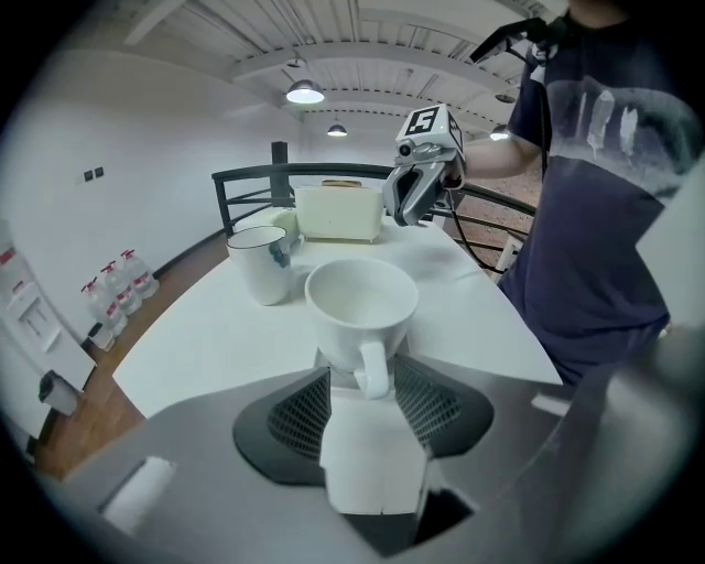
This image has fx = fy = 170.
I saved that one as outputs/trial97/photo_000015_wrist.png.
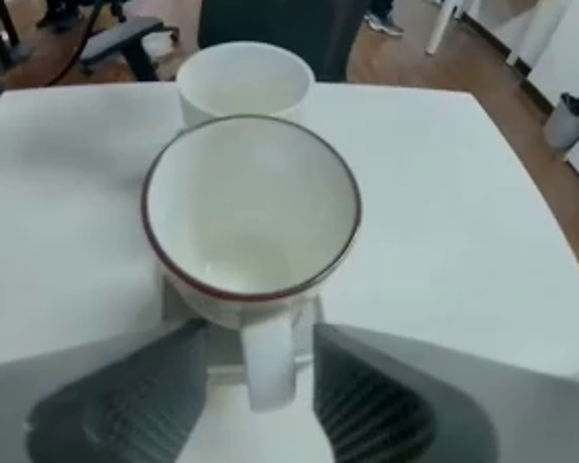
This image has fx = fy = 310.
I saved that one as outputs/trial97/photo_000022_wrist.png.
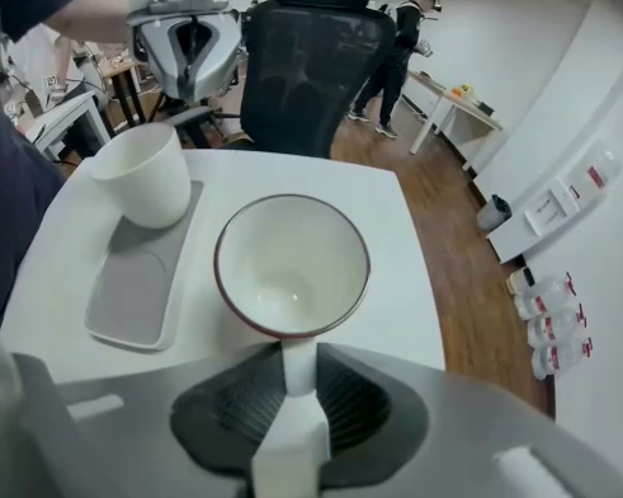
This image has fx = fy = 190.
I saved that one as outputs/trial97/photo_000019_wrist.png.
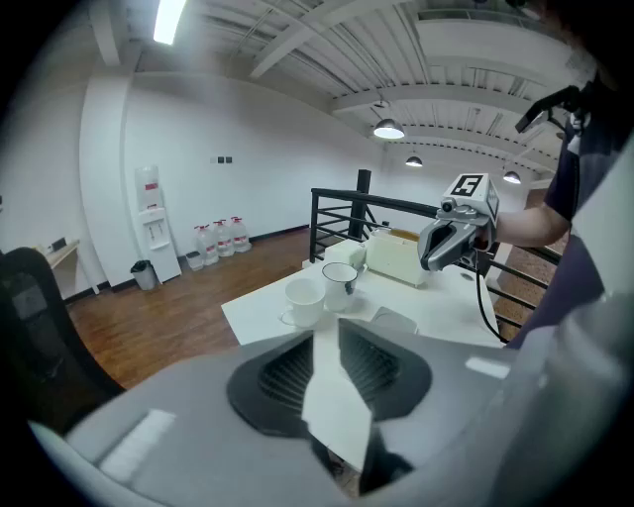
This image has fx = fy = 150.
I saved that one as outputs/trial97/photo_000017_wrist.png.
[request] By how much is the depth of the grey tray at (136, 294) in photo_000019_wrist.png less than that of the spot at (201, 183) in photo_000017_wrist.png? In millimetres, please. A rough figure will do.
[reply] 1470 mm.
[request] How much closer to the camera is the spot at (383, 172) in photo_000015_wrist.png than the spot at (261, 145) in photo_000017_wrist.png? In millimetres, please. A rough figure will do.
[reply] 1068 mm.
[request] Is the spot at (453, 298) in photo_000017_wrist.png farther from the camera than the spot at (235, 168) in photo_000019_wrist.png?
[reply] Yes.
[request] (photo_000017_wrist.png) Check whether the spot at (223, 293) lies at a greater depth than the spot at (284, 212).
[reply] No.
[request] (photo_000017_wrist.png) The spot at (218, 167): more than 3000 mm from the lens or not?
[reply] No.
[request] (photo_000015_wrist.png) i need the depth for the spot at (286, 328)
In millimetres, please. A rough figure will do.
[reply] 196 mm.
